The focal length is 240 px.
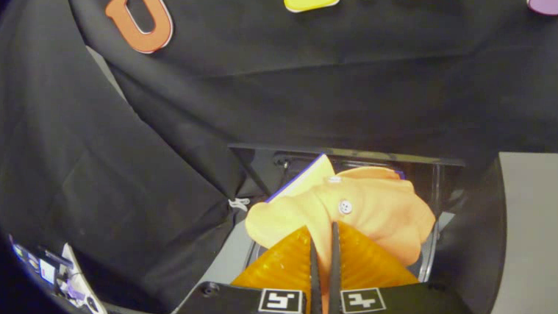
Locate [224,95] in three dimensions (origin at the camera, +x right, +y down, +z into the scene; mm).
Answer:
(-194, -233, 779)

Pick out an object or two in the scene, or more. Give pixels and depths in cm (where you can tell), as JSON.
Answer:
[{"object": "glassy raised lid", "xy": [365, 157]}, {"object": "soft orange shirt", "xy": [358, 209], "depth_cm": 13.1}]

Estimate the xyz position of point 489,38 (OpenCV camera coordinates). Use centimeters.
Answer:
(45.1, -29.3, 29.6)

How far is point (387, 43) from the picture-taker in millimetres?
421

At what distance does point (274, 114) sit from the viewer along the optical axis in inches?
31.42

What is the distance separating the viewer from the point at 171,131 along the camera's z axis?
1.059m

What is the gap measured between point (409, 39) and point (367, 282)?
52.6cm

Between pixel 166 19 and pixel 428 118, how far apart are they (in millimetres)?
876

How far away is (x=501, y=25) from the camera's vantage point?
248 millimetres

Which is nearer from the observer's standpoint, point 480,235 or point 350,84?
point 480,235

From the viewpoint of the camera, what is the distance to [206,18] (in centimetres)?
49.8

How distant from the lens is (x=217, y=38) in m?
0.557

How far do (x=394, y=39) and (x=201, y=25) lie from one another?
1.636 ft

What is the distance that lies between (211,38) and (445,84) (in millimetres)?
651

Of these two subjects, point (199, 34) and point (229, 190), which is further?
point (229, 190)

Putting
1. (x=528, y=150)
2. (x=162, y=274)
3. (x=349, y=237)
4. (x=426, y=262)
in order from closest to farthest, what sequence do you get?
(x=349, y=237), (x=426, y=262), (x=528, y=150), (x=162, y=274)

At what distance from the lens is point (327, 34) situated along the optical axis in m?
0.451

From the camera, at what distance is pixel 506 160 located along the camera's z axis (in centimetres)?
19.0
